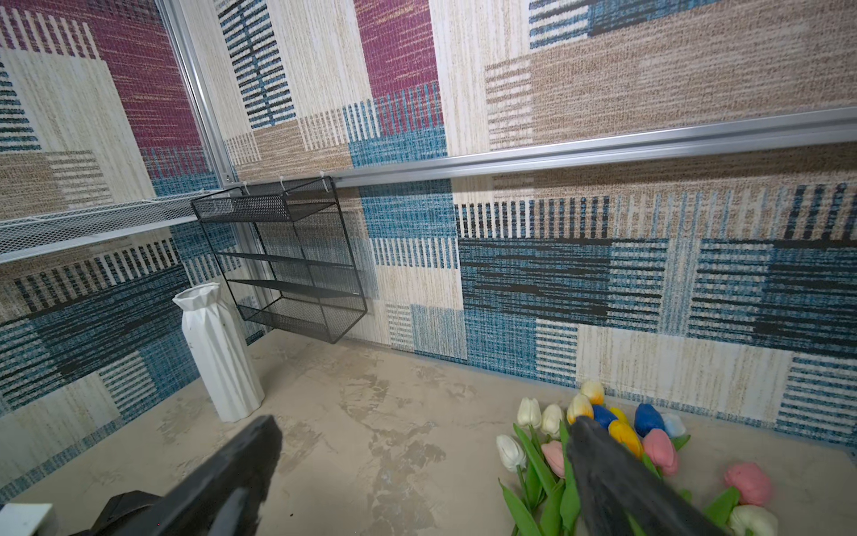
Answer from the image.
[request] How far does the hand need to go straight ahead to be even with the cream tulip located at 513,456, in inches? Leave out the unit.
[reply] 7.3
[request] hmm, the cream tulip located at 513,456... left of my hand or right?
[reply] right
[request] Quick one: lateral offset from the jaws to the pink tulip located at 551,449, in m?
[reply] right by 0.171
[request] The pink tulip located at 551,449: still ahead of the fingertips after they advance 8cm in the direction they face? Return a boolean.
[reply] True
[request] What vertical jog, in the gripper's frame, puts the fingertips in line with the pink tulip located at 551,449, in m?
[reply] down by 0.293
